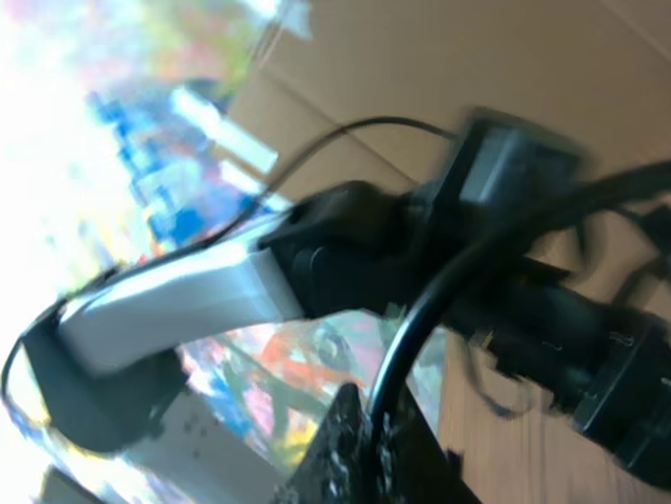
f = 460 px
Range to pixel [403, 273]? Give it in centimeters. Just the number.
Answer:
23.3
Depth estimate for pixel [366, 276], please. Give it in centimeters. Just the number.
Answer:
23.4
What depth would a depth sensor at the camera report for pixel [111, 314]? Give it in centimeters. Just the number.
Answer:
29.0
